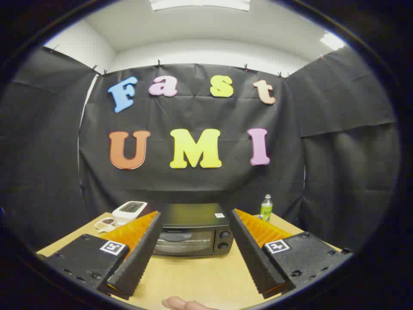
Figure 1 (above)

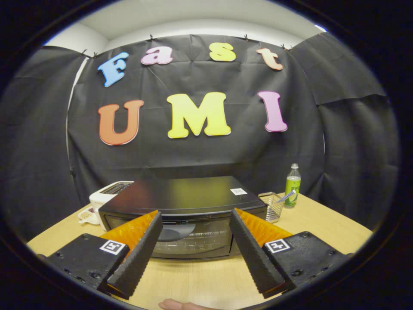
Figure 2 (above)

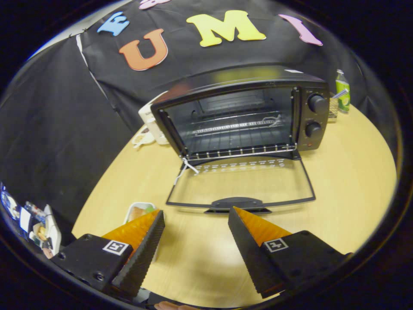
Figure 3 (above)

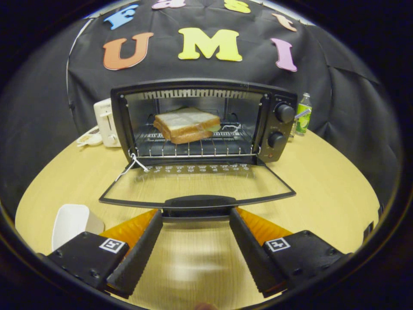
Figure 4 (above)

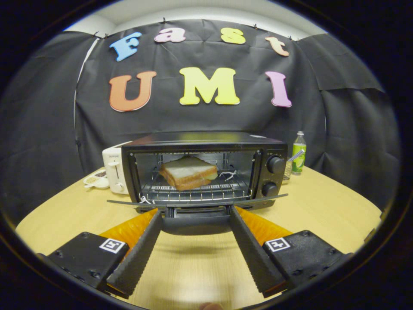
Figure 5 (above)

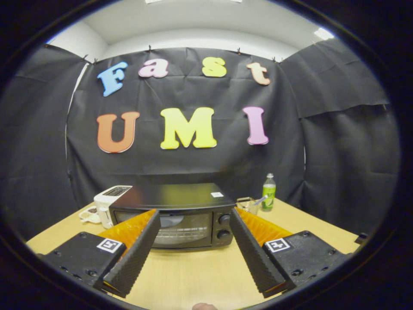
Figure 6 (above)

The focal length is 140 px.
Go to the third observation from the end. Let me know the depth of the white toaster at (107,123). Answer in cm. 29.0 centimeters.
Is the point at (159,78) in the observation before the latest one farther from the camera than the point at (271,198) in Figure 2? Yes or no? Yes.
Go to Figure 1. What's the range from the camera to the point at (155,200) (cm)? 80.6 centimeters.
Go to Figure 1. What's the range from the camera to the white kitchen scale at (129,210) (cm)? 49.4 centimeters.
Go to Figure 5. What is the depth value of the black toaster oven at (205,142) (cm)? 23.7 centimeters.
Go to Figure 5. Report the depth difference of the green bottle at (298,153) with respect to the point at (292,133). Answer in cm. -37.8 centimeters.
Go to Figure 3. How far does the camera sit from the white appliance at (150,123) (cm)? 38.7 centimeters.
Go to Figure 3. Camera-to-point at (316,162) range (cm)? 23.5 centimeters.
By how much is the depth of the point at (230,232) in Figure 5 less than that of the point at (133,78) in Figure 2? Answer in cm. 48.4 centimeters.
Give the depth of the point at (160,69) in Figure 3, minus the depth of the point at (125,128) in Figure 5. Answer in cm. -9.3 centimeters.
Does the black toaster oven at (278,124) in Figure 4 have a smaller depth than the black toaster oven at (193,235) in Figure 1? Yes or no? Yes.
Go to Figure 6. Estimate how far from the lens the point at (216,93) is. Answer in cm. 92.0 centimeters.
